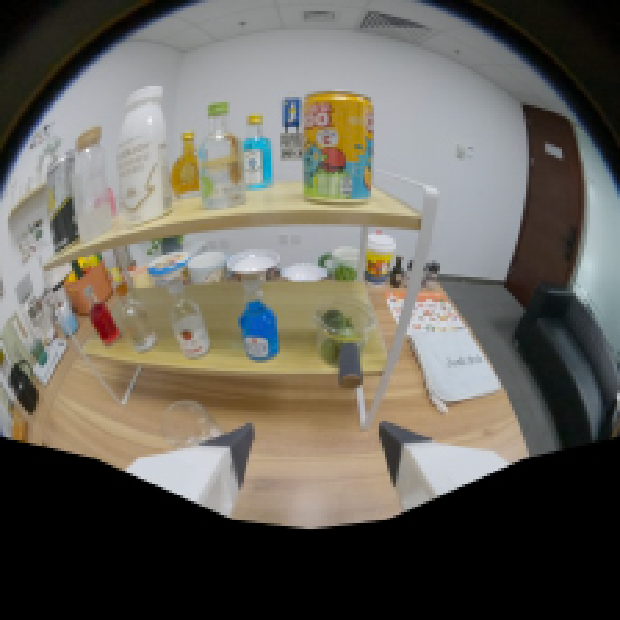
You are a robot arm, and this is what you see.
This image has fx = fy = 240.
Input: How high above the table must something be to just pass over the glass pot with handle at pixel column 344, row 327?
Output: 213 millimeters
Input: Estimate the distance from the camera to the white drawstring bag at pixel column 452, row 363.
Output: 433 millimeters
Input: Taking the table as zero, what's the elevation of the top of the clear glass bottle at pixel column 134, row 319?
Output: 254 millimeters
